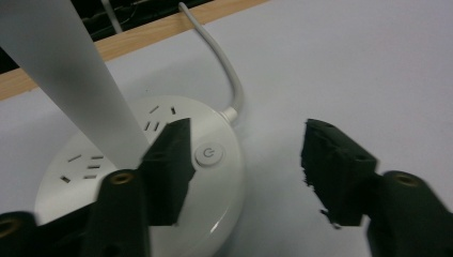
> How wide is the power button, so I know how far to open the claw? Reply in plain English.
To fit around the power button, the fingers should spread 0.015 m.
